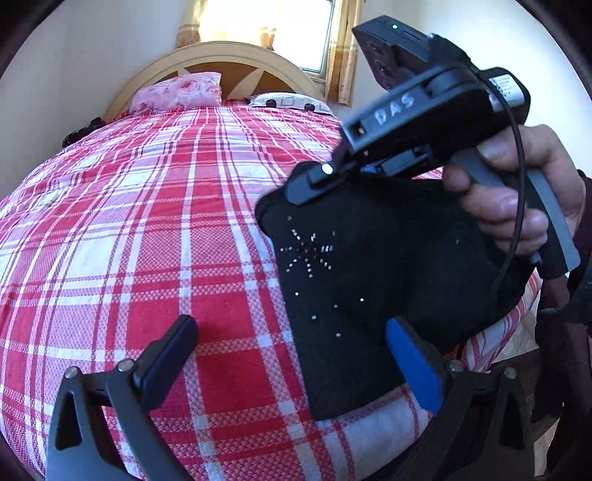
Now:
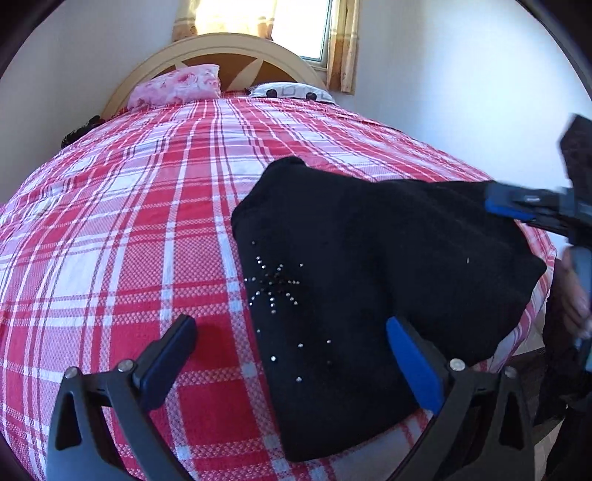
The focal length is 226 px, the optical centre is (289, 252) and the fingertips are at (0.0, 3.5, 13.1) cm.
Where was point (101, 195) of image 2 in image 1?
[113, 190]
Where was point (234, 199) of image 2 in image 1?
[243, 197]
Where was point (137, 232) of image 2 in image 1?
[152, 222]
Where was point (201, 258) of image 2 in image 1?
[217, 244]
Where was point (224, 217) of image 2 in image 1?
[236, 212]
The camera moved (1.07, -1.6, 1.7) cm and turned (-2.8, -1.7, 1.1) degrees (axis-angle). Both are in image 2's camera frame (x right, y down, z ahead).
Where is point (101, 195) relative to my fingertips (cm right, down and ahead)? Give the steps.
Same point in image 1: (113, 190)
Lens distortion: too large to triangulate
Depth by eye ≈ 19.7 cm
Right of the camera ≈ -22.6 cm
Down from the camera ≈ -6.8 cm
Offset = (right, down, depth) - fingertips = (-22.6, -6.8, 19.7) - (0.0, 3.5, 13.1) = (-22.6, -10.3, 6.6) cm
Would the fingertips close on that exact spot? no
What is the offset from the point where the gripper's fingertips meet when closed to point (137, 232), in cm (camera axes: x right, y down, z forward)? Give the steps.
Same point in image 1: (152, 222)
Lens distortion: too large to triangulate
Depth by eye ≈ 15.5 cm
Right of the camera ≈ -12.5 cm
Down from the camera ≈ -1.6 cm
Offset = (right, down, depth) - fingertips = (-12.5, -1.6, 15.5) - (0.0, 3.5, 13.1) = (-12.5, -5.1, 2.4) cm
Would the fingertips close on that exact spot? no
